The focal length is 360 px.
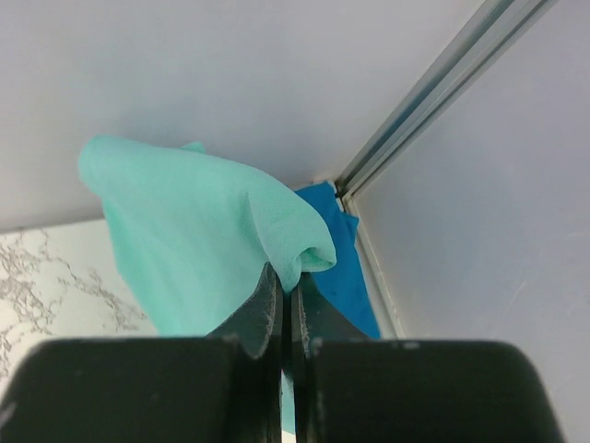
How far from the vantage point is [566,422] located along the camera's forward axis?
11.77 inches

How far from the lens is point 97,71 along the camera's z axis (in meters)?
0.220

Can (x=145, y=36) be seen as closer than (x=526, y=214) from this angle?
Yes

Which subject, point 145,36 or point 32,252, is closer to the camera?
point 145,36

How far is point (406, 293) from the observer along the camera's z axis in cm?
46.0

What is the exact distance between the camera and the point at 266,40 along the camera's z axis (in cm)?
23.8

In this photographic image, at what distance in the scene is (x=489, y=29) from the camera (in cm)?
28.2

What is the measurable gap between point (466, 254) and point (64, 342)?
1.259ft

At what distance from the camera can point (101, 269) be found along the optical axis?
37.4 centimetres

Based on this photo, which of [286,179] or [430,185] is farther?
[286,179]

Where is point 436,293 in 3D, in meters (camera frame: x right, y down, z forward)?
(0.164, 0.081, 0.411)

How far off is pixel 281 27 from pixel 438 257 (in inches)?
11.48

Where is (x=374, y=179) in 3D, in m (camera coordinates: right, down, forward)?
(0.109, -0.057, 0.483)

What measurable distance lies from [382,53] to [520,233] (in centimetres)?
19.1

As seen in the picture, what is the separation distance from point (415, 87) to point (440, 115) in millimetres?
39

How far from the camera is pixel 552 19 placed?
0.834 ft

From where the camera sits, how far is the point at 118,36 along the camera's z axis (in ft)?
0.664

